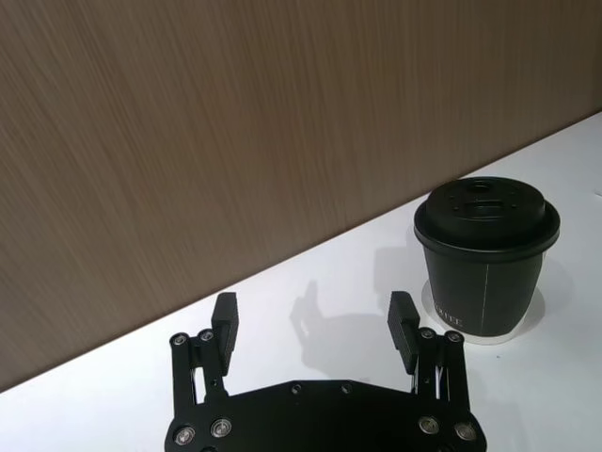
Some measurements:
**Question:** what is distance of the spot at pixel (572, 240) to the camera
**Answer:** 350mm

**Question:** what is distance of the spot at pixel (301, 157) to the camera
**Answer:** 387mm

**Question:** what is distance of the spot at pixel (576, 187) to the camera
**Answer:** 425mm

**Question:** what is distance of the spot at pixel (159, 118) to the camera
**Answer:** 311mm

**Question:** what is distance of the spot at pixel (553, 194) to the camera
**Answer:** 422mm

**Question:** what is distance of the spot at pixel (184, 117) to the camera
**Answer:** 320mm

